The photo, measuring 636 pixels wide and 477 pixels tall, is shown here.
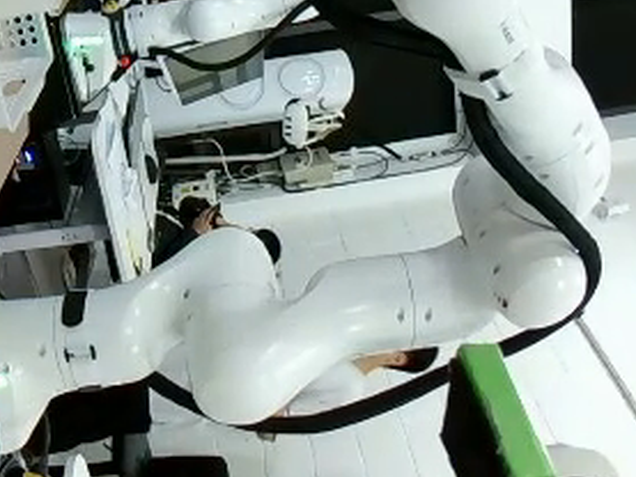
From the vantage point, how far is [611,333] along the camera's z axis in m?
3.678

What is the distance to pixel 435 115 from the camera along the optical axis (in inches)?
210.38

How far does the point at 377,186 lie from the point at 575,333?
1.899 m

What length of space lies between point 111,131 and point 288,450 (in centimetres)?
182.5

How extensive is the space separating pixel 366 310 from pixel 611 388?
287.8 centimetres

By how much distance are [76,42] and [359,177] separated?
3520mm

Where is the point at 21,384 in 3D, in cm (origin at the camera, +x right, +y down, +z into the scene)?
(-31.8, 16.5, 85.7)

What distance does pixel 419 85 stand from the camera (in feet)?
17.143

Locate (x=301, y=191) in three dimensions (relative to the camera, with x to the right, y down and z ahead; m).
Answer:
(-0.101, -0.299, 5.313)

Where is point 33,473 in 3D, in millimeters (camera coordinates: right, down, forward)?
(-365, 317, 1019)

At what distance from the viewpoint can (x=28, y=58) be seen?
30.07 inches

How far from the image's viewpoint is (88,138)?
73.97 inches

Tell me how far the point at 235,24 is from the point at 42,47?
1260mm

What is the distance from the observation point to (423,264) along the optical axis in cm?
86.8

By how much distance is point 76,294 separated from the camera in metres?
0.901

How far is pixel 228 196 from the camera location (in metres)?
5.259

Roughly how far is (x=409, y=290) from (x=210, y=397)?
23.3cm

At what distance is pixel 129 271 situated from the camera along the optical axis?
82.03 inches
